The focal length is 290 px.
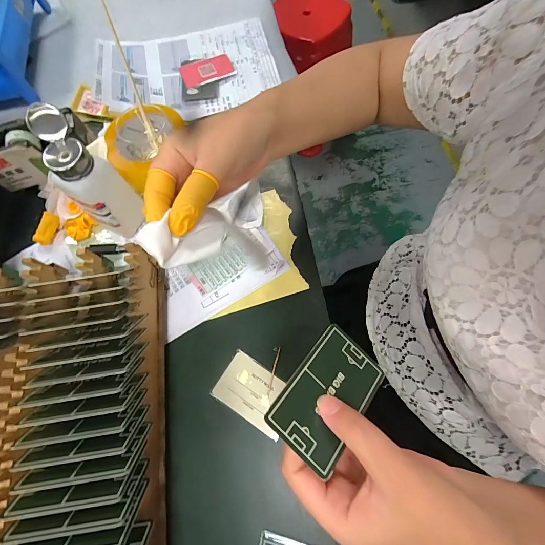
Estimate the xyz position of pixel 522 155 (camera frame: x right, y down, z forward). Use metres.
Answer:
(0.172, -0.080, 0.197)

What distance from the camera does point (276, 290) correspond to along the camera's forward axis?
35.8 cm

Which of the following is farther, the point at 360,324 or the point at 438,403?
the point at 360,324

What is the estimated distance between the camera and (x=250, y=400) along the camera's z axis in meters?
0.314

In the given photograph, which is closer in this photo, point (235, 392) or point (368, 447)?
point (368, 447)

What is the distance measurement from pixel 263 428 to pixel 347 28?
1.256 metres

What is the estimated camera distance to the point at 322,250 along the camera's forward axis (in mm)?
1153

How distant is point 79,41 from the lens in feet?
1.790

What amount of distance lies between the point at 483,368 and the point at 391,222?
3.434ft

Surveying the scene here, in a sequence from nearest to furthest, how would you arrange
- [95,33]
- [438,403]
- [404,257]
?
[438,403]
[404,257]
[95,33]

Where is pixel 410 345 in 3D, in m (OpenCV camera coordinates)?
(0.185, 0.098, 0.384)

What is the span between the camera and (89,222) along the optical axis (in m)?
0.389

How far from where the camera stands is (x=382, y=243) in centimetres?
117.9

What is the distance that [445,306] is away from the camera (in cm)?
27.8

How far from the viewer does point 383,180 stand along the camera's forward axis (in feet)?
4.145

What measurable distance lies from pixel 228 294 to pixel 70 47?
59.2 cm

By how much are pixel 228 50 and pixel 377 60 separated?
0.973 ft

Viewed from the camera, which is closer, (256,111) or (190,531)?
(256,111)

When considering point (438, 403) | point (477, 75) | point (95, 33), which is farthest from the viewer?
point (95, 33)

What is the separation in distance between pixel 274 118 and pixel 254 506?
364mm

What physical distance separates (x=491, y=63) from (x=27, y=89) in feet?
2.034

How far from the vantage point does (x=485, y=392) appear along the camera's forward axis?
24.6 centimetres

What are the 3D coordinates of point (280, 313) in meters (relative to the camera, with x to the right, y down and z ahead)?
(0.010, 0.050, 0.347)
